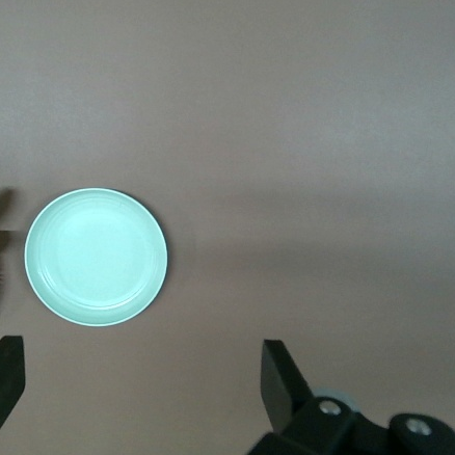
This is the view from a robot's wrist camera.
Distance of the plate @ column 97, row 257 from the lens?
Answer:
22.8 inches
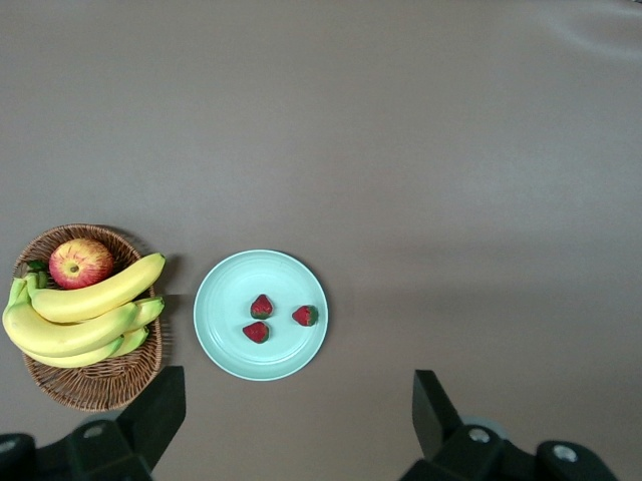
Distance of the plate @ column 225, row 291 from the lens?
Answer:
23.2 inches
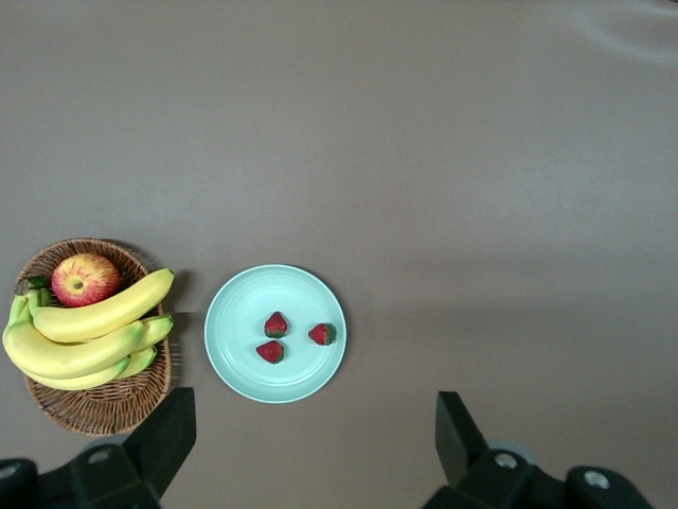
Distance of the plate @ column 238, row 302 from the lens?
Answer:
23.1 inches
